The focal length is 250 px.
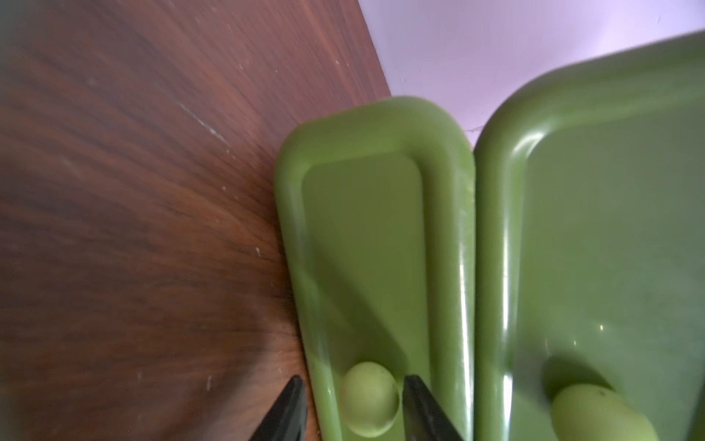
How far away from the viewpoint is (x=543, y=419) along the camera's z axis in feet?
0.316

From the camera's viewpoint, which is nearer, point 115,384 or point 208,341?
point 115,384

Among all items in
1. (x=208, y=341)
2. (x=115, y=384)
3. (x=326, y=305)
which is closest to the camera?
(x=115, y=384)

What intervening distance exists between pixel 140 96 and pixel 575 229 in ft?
0.427

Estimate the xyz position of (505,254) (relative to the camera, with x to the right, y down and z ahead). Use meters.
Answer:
(0.050, 0.005, 0.081)

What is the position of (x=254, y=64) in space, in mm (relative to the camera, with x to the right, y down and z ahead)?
(-39, -65, 99)

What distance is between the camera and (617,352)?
0.083 meters

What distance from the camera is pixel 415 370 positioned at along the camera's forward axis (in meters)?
0.096

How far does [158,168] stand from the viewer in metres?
0.069

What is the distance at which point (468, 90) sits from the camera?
24.8 centimetres

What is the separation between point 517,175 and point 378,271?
52 mm

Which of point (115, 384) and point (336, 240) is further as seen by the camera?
point (336, 240)

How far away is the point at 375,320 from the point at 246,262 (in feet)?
0.178

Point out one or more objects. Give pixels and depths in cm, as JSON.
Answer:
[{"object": "bottom-drawer knob", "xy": [368, 399], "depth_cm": 9.1}]

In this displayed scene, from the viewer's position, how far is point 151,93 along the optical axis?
0.223ft

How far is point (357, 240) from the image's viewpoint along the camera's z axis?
9.0cm

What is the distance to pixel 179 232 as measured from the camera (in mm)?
74
